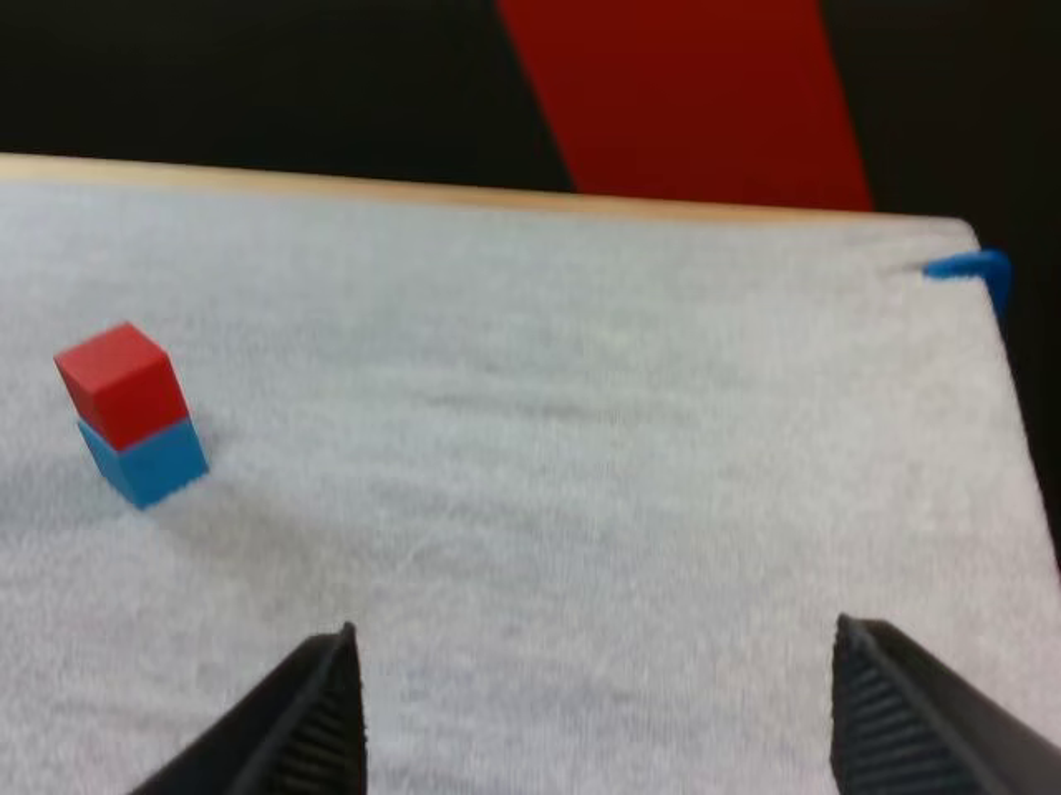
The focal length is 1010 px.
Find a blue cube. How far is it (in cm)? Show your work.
Position in the image: (150, 471)
Edge pixels: (99, 469), (191, 423)
Size in the image = √((191 − 99)² + (469 − 423)²) = 103 px
Actual size ≈ 5.4 cm
Depth = focal length × actual size / size in the image = 1010 × 5.4 / 103 = 53.0 cm
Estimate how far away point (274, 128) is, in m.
1.143
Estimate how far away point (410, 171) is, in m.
1.146
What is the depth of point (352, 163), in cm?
115.0
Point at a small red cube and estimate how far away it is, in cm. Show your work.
Position in the image: (120, 380)
Edge pixels: (97, 334), (149, 437)
Size in the image = √((149 − 97)² + (437 − 334)²) = 115 px
Actual size ≈ 5.5 cm
Depth = focal length × actual size / size in the image = 1010 × 5.5 / 115 = 48.3 cm
